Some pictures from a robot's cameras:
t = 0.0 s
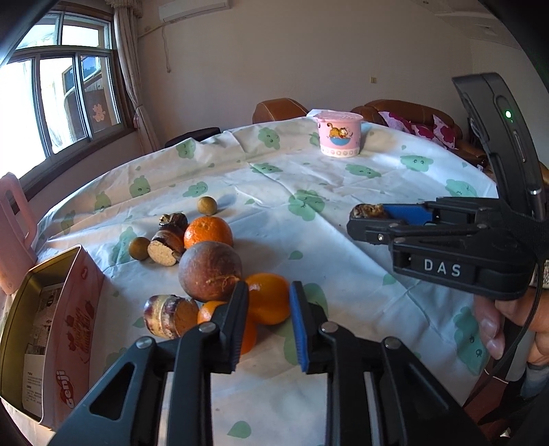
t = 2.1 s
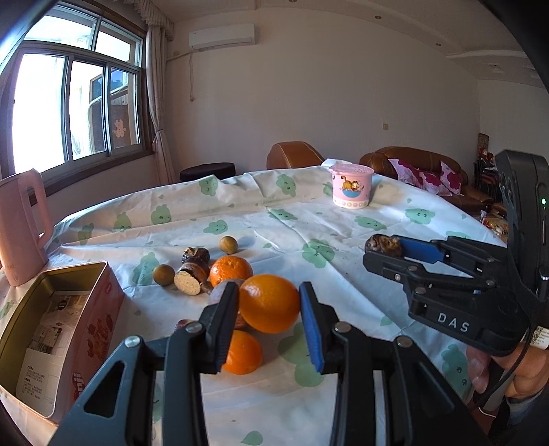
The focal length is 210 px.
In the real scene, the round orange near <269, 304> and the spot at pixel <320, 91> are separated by 2710 mm, point to point.
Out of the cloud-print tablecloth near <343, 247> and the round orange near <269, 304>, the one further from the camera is the cloud-print tablecloth.
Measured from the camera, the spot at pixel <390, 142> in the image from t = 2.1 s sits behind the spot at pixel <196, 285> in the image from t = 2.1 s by 2134 mm.
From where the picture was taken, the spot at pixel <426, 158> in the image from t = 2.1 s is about 2136 mm away.
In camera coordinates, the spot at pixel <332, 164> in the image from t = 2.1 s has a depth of 564 mm.
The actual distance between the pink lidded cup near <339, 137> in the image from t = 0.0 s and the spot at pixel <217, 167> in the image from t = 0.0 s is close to 243 mm.
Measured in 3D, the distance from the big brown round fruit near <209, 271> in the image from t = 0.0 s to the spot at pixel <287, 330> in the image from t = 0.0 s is 66 mm.
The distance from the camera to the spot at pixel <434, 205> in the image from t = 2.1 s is 321 mm.
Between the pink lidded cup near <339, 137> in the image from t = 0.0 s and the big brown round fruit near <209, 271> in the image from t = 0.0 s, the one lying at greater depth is the pink lidded cup.
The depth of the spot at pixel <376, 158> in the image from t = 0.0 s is 359 mm.
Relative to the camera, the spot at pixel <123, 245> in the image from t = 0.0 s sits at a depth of 230 mm.
